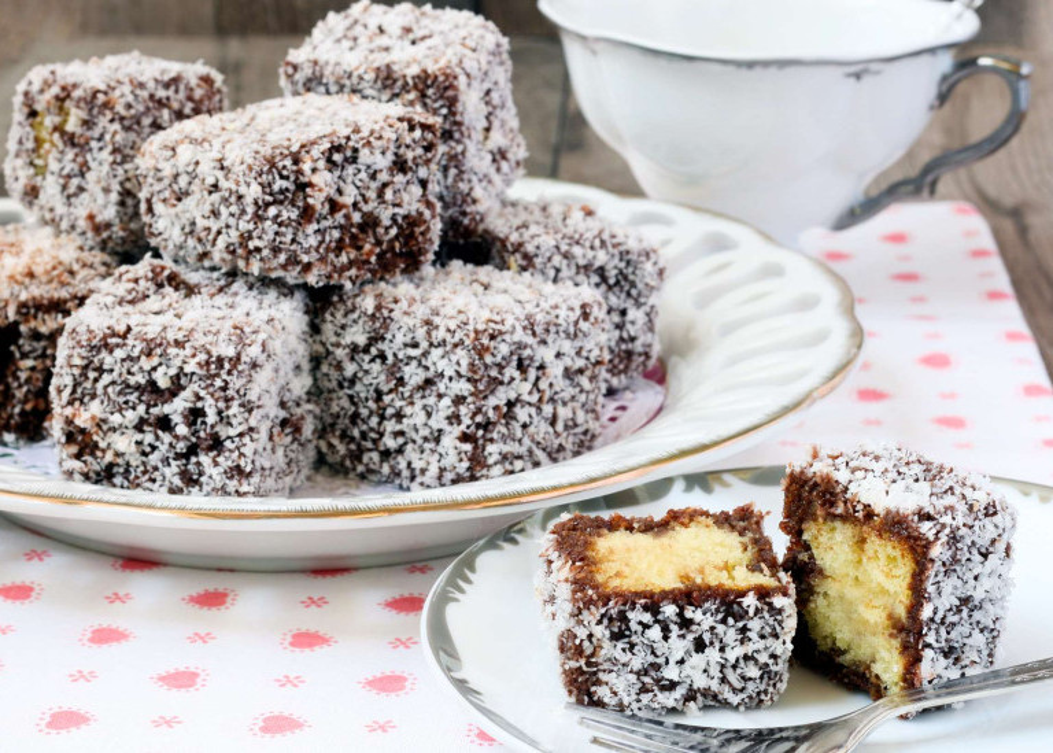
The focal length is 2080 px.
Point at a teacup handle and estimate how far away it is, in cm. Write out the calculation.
Pixel: (960, 154)
Edges: (835, 229), (1030, 63)
Size in pixels = sqrt((1030 - 835)**2 + (229 - 63)**2) = 256 px
Actual size ~ 5.0 cm
Depth = focal length * actual size / size in pixels = 2080 * 5.0 / 256 = 40.6 cm
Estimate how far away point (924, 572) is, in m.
0.268
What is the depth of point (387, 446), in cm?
32.5
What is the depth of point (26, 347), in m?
0.335
